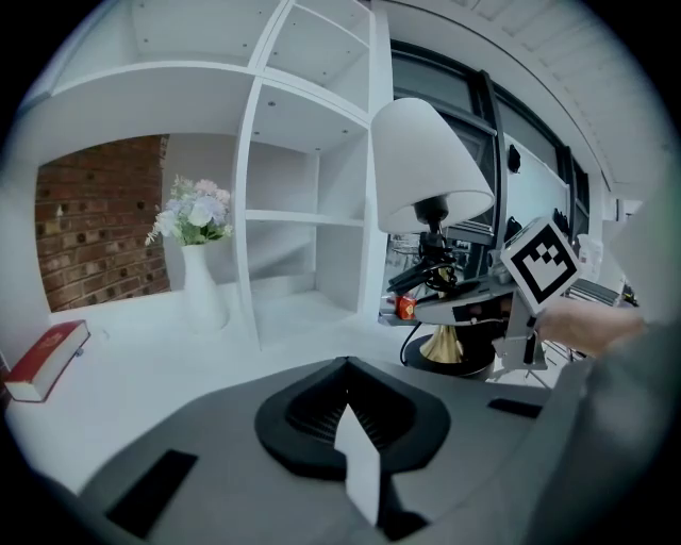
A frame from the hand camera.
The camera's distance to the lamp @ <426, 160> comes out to 0.131 m.
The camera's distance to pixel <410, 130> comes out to 0.136 m.
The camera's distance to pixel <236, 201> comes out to 0.194 m.
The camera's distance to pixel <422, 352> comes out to 0.209 m.
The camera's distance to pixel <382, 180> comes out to 0.185 m.
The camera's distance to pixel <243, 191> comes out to 0.194 m.
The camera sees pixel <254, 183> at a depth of 0.430 m.
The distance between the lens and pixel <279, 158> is 0.427 m.
